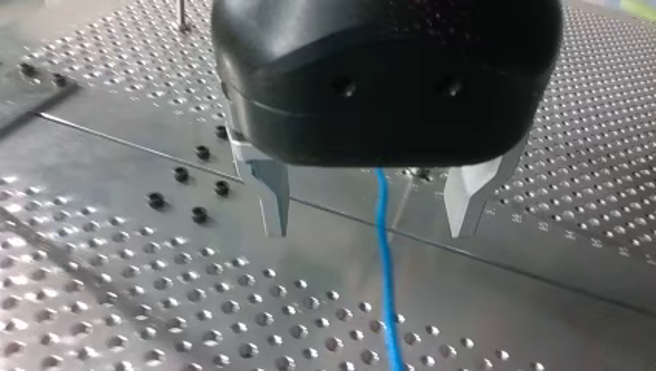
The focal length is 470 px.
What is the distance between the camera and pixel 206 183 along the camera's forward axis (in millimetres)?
327

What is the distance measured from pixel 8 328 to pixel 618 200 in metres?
0.433

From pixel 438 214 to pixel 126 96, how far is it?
270 mm

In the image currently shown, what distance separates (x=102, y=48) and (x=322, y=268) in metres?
0.319

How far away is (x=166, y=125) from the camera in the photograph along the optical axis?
37.0 cm

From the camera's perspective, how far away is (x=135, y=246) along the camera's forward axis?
0.276 metres

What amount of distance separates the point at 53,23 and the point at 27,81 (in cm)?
12.2

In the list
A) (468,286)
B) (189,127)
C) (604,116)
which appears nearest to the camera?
(468,286)

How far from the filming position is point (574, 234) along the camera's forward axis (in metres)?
0.352

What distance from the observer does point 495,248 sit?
32.6 centimetres

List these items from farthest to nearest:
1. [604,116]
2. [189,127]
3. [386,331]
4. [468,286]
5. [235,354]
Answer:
[604,116], [189,127], [468,286], [386,331], [235,354]

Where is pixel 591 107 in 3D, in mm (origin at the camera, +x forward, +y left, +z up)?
(521, -287, 98)

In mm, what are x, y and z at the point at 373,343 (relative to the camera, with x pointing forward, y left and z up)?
(253, -22, -80)

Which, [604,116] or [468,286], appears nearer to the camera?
[468,286]

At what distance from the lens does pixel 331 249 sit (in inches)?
11.81

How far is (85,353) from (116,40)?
33.8 centimetres

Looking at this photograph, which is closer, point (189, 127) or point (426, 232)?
point (426, 232)

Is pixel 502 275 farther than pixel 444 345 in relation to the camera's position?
Yes

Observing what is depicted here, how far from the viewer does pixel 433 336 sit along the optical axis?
0.264 m

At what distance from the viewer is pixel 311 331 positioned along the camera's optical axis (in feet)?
0.827

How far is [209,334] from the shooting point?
0.792ft

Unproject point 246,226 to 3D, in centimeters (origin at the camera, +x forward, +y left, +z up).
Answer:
(30.2, 5.5, -2.0)

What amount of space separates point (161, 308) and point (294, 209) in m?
0.110
